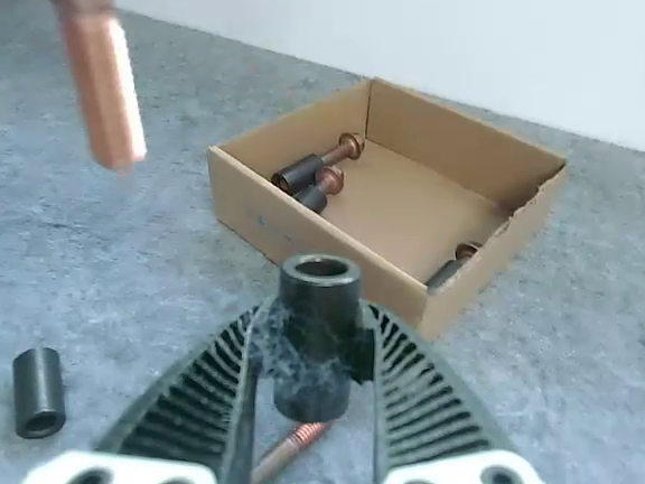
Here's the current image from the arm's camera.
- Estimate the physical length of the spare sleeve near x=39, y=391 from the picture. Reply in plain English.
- My estimate is 3.7 centimetres.
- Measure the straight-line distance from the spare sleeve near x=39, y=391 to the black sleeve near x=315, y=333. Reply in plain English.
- About 15.8 centimetres.
